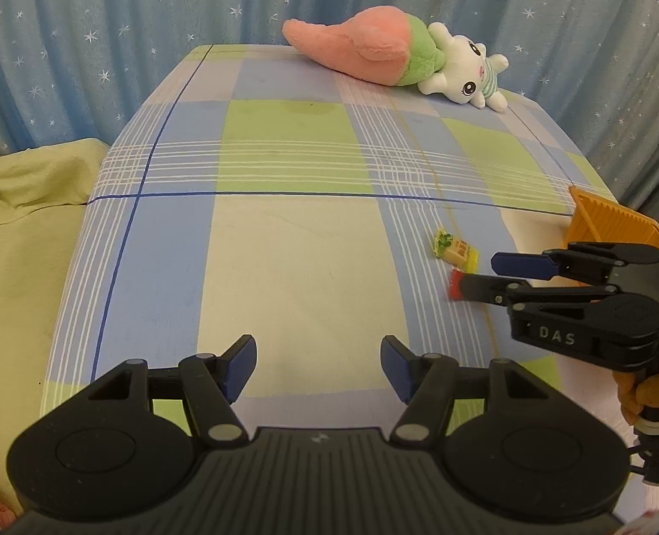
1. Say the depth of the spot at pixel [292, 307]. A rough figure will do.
22cm
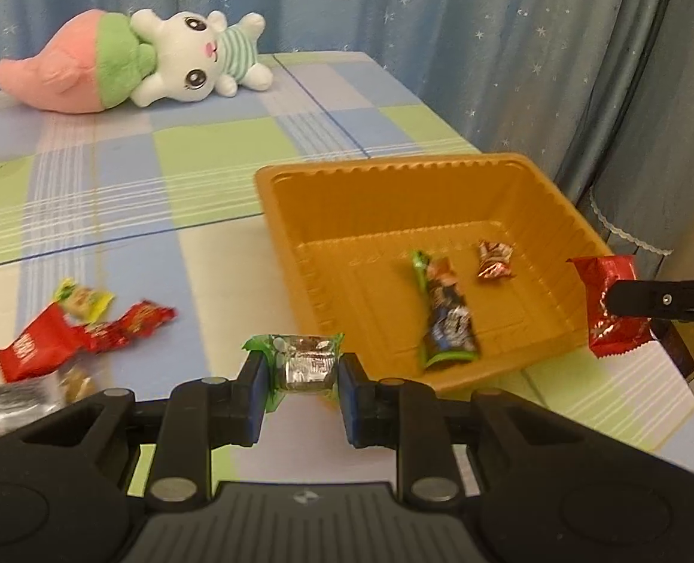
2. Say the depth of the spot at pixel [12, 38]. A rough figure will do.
51cm
